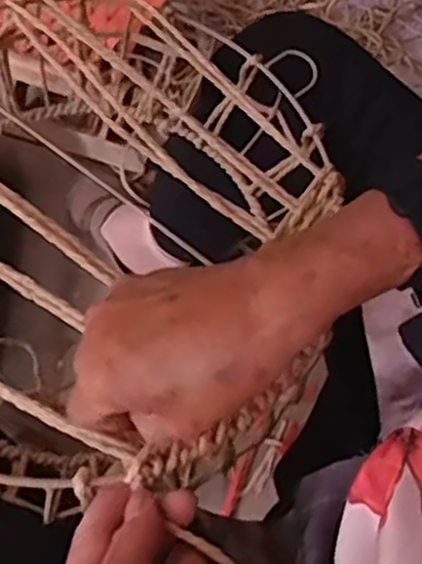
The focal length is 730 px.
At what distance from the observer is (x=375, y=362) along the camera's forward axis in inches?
17.20

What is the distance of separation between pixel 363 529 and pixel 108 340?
129mm

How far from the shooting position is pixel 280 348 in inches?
12.17

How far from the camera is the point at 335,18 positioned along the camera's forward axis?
3.575 ft

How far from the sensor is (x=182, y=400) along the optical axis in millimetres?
325

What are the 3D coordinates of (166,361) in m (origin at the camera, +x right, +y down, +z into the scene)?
(-0.017, 0.031, 0.320)

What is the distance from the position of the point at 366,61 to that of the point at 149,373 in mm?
303

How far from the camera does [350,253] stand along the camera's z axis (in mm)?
306

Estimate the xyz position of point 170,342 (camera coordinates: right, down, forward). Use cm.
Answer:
(-1.6, 2.3, 32.0)

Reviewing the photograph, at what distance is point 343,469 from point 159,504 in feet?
0.305

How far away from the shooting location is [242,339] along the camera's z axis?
311 millimetres

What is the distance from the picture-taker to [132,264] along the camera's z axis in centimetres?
88.7

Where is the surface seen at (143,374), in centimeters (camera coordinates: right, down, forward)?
(-2.6, 3.6, 32.3)

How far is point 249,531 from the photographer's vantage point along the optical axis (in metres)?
0.426

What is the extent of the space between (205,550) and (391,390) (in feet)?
0.417

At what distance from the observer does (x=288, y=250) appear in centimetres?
31.5
